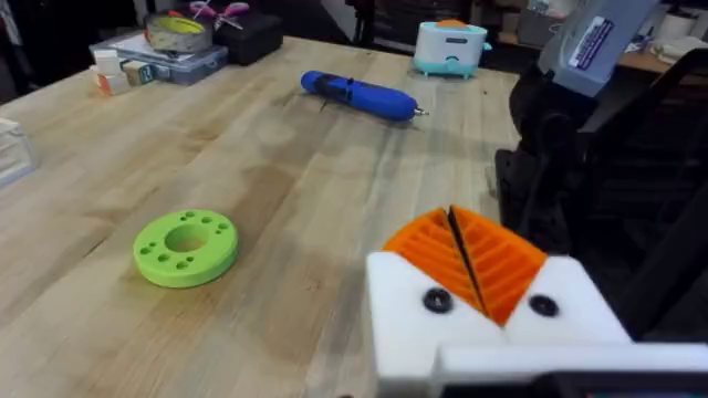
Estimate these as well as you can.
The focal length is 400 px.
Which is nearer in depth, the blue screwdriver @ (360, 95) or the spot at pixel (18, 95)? the blue screwdriver @ (360, 95)
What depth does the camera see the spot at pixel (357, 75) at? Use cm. approx. 79.0 cm
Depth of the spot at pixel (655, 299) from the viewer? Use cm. approx. 25.4 cm
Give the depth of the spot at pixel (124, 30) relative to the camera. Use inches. approx. 87.7 in
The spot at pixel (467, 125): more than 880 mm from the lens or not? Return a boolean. false
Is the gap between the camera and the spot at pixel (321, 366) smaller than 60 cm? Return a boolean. true
